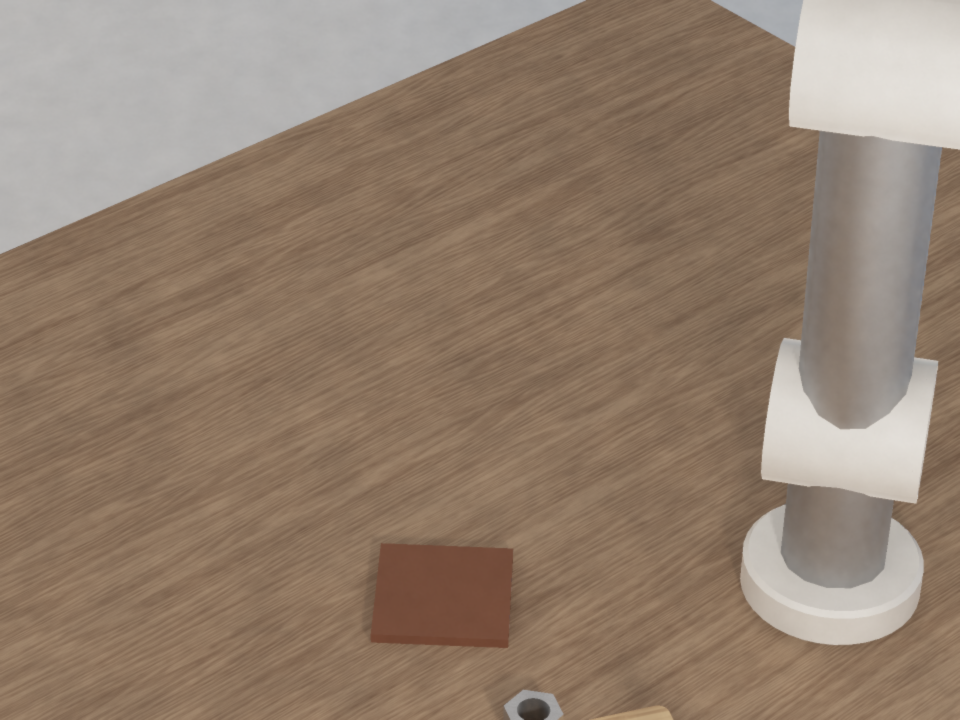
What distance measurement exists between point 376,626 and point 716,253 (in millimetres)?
589

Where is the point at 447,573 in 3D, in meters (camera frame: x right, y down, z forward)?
(-0.025, 0.166, 2.118)

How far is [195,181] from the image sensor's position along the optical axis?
8.413 feet

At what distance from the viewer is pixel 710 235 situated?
8.217 ft

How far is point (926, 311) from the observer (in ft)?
7.92

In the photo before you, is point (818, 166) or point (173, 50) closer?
point (818, 166)

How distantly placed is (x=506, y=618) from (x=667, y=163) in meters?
0.67

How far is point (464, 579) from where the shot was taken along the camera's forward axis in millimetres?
2113

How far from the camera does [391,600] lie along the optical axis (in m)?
2.09

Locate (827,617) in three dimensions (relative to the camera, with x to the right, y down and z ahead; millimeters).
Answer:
(262, 194, 2051)

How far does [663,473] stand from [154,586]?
1.407 feet

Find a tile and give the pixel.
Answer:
[443,595]

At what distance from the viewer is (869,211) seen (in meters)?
1.81

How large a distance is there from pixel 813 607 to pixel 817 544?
4.8 centimetres

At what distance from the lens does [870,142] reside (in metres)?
1.77

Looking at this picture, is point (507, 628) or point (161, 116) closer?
point (507, 628)

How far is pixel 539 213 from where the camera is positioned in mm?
2529

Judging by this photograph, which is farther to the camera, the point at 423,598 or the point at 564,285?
the point at 564,285
